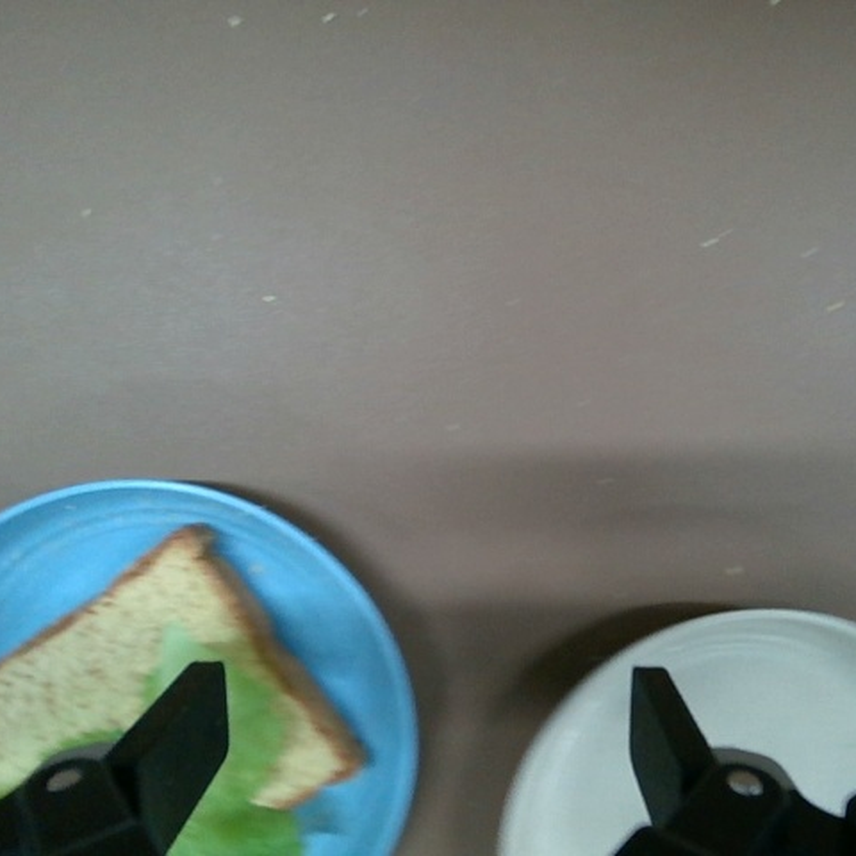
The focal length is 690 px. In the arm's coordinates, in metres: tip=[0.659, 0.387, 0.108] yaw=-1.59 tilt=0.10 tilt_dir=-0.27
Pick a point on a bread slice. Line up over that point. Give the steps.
Bread slice: at (70, 685)
Going straight down, the gripper lands at: (444, 573)
Gap right in the image ≈ -0.138 m
Gap up in the image ≈ -0.034 m
Image right, in the arm's axes = (cos(yaw), sin(yaw)) = (cos(-1.59), sin(-1.59)) = (-0.019, -1.000)
Image up, in the arm's axes = (-sin(yaw), cos(yaw)) = (1.000, -0.019)
Move = gap right × image right + gap up × image up = -0.138 × (-0.019, -1.000) + (-0.034) × (1.000, -0.019) = (-0.031, 0.139) m
Goal = tip + move = (0.659, 0.387) + (-0.031, 0.139) = (0.628, 0.526) m
Distance to move = √((-0.031)² + 0.139²) = 0.142 m
Lined up before moving (within 0.02 m)? 0.142 ≥ 0.02, so no
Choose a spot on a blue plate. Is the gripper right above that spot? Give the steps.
Blue plate: at (38, 560)
Going straight down, the gripper lands at: (444, 573)
Gap right in the image ≈ -0.154 m
Gap up in the image ≈ 0.011 m
Image right, in the arm's axes = (cos(yaw), sin(yaw)) = (cos(-1.59), sin(-1.59)) = (-0.019, -1.000)
Image up, in the arm's axes = (-sin(yaw), cos(yaw)) = (1.000, -0.019)
Move = gap right × image right + gap up × image up = -0.154 × (-0.019, -1.000) + 0.011 × (1.000, -0.019) = (0.014, 0.154) m
Goal = tip + move = (0.659, 0.387) + (0.014, 0.154) = (0.673, 0.541) m
Distance to move = √(0.014² + 0.154²) = 0.155 m
Lined up (within 0.02 m)? 0.155 ≥ 0.02, so no
